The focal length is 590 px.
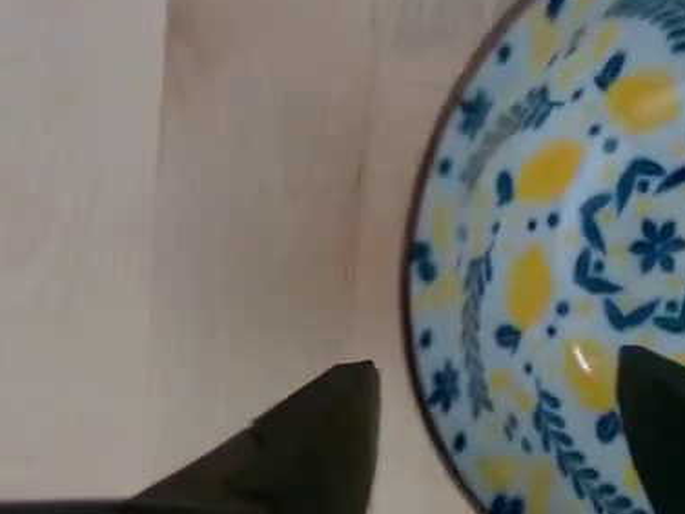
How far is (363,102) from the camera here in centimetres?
13.3

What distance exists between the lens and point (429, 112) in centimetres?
13.3

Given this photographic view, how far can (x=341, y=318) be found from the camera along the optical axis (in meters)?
0.142

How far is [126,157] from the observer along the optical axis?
5.36 inches

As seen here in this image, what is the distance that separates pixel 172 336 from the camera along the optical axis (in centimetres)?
14.3

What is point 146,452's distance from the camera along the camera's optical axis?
14.9 centimetres

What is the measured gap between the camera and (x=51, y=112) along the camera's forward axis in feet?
0.443

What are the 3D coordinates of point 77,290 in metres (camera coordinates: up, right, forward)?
(-0.008, -0.058, 0.141)

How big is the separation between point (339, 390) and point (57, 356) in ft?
0.278

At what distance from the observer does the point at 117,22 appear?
0.131m

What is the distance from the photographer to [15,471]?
5.88 inches

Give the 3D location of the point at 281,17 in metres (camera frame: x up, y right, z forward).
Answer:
(0.051, -0.013, 0.130)

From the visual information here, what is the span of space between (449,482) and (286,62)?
0.357 feet

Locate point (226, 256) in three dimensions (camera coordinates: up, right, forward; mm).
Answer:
(0, -25, 139)

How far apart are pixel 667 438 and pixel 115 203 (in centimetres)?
11.9

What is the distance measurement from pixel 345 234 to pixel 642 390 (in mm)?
74

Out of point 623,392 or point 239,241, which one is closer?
point 623,392

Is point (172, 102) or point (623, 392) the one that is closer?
point (623, 392)

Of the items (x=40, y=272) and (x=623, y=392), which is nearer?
(x=623, y=392)

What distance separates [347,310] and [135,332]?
48 millimetres

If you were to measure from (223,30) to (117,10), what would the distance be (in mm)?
21
